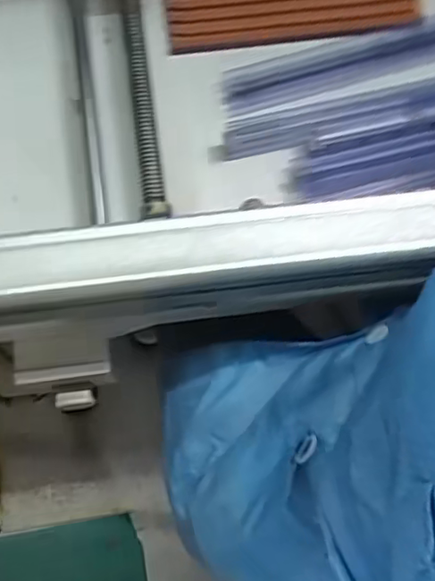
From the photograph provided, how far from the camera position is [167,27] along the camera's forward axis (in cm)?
57.1

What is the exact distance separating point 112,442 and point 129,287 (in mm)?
706

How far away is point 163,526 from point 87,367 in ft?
2.074

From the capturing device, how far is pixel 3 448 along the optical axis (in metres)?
1.062

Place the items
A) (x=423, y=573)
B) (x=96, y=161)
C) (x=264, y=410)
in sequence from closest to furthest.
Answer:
1. (x=423, y=573)
2. (x=264, y=410)
3. (x=96, y=161)

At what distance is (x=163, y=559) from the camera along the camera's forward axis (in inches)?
40.65

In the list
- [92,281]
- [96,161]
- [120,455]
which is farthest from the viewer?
[120,455]

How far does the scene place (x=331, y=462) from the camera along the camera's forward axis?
42.9cm

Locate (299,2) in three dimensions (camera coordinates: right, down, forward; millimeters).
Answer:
(75, -266, 590)

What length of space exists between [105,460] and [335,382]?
66.9 cm

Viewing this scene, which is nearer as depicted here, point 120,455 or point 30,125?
point 30,125

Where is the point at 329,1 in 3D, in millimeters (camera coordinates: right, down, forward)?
(102, -268, 594)

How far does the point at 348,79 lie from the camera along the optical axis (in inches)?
22.65

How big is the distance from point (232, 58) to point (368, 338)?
286 millimetres

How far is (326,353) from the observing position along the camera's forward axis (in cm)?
52.7

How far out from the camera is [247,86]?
56.7cm

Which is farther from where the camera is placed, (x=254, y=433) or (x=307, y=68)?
(x=307, y=68)

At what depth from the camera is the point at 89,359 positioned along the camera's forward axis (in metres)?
0.528

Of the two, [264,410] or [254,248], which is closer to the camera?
[254,248]

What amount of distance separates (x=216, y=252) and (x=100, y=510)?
777mm

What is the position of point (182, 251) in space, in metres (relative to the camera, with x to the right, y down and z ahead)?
(-0.024, -0.025, 0.402)

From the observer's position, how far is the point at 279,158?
1.810 ft

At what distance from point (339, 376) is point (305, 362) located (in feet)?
0.205
